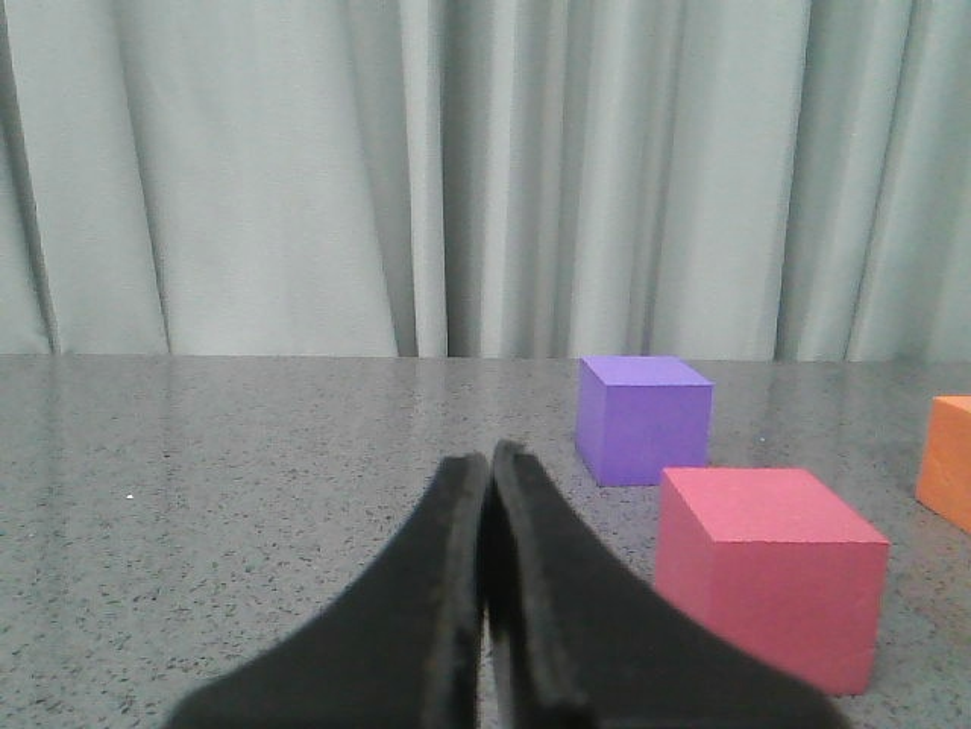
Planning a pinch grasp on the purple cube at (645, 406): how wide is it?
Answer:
8.0 centimetres
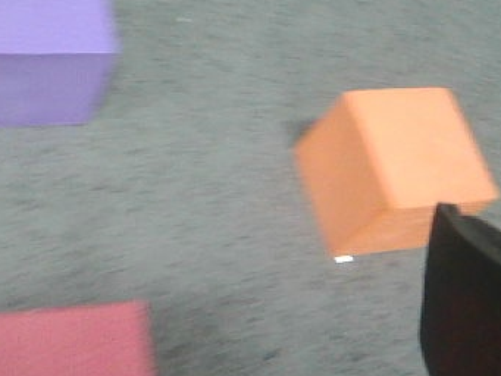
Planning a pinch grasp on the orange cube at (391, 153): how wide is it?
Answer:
8.2 centimetres
